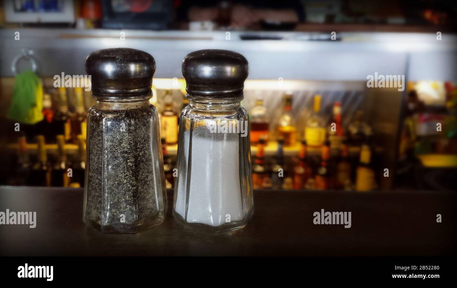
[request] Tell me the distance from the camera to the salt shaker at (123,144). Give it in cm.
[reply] It's about 36.7 cm away.
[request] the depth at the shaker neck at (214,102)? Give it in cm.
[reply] 36.7 cm, roughly.
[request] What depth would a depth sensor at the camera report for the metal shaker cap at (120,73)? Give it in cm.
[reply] That's 35.2 cm.
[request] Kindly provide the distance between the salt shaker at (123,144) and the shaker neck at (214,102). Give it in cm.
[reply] My estimate is 5.6 cm.
